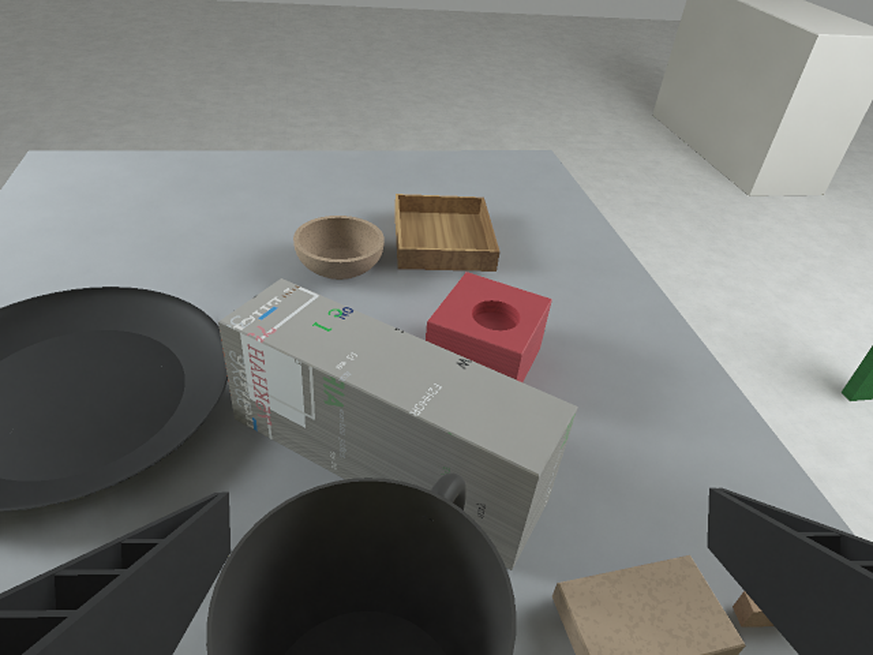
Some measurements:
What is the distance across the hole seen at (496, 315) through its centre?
31 millimetres
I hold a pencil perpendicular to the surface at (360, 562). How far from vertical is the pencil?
85 degrees
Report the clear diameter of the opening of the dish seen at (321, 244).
62 millimetres
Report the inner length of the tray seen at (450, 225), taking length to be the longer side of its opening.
88 millimetres
